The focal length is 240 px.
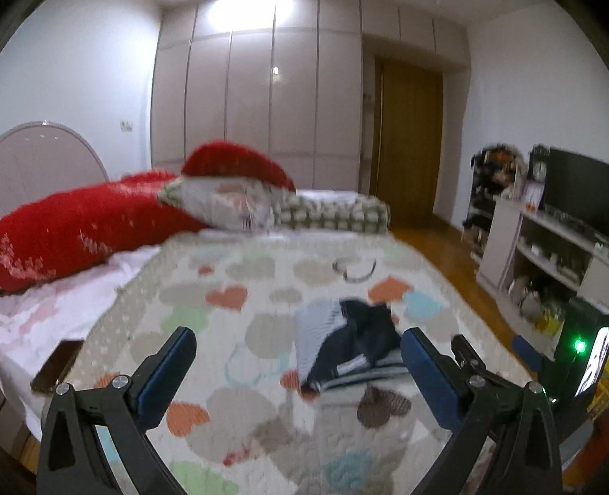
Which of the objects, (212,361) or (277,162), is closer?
(212,361)

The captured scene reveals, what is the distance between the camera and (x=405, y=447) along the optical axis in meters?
0.197

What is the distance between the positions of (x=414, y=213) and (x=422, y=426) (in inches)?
124.77

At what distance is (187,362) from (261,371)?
10.36 inches

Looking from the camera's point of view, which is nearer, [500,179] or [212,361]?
[212,361]

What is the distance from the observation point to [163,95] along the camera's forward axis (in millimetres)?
1798

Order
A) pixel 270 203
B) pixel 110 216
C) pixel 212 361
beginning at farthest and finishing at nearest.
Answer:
pixel 270 203 → pixel 110 216 → pixel 212 361

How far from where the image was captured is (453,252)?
6.945ft

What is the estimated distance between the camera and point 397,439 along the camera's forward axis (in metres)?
0.210

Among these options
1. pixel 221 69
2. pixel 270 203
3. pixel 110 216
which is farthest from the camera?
pixel 221 69

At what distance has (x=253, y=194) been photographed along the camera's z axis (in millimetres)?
931

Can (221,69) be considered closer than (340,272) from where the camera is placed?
No

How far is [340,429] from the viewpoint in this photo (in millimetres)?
234

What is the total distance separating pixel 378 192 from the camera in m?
2.861

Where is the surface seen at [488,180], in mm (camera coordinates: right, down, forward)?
(1633, -614, 1632)

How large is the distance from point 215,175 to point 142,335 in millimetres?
685

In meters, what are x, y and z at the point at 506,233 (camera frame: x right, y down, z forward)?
(1.369, -0.110, 1.219)

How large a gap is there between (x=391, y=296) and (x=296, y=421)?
33.7cm

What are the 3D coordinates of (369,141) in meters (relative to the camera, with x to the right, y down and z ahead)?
(0.778, -1.264, 2.626)

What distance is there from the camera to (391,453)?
194mm

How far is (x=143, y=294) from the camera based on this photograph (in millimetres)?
456

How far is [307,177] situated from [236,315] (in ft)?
6.565

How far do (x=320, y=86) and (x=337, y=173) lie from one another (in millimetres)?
884
